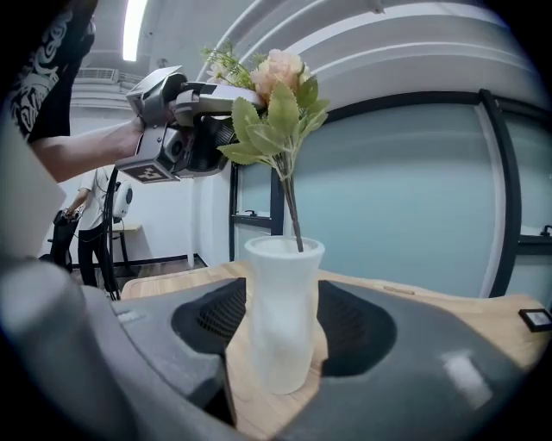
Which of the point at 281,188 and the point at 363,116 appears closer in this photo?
the point at 363,116

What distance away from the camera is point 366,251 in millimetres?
730

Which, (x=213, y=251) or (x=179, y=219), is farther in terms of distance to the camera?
(x=179, y=219)

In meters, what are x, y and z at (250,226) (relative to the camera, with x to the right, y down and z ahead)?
(-0.331, 0.103, 1.543)

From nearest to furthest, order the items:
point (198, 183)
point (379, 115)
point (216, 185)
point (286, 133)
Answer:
point (286, 133) → point (379, 115) → point (216, 185) → point (198, 183)

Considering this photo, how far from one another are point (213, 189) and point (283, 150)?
68.96 inches

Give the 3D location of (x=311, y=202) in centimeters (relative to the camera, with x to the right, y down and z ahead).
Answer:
(26.7, -11.7, 101.5)

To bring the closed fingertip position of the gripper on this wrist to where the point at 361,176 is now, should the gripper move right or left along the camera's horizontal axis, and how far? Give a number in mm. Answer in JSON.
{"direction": "right", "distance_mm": 552}

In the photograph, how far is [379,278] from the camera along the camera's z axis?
0.662 meters

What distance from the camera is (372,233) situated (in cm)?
71.2

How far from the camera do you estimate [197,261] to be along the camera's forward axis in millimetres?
2132

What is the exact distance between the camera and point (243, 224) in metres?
1.647

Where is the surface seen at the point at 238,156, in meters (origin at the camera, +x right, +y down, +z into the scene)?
(-0.038, -0.059, 0.117)

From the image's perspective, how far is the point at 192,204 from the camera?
1.974 metres

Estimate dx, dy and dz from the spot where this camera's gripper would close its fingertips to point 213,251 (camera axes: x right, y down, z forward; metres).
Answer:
(-0.879, 0.408, 1.547)

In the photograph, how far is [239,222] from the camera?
166.7cm

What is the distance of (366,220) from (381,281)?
40.5 cm

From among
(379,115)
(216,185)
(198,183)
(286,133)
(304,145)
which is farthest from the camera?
(198,183)

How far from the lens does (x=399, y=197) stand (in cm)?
59.5

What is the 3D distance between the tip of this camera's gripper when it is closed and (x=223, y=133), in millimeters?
177

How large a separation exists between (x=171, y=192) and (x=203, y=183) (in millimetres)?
750

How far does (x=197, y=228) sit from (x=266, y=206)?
1520 mm

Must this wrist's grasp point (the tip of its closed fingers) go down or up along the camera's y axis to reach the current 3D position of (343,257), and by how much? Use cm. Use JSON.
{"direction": "down", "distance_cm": 22.5}

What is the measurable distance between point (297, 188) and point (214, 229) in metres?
1.225

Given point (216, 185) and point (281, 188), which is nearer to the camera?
point (281, 188)

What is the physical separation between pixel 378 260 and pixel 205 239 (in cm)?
207.5

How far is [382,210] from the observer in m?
0.669
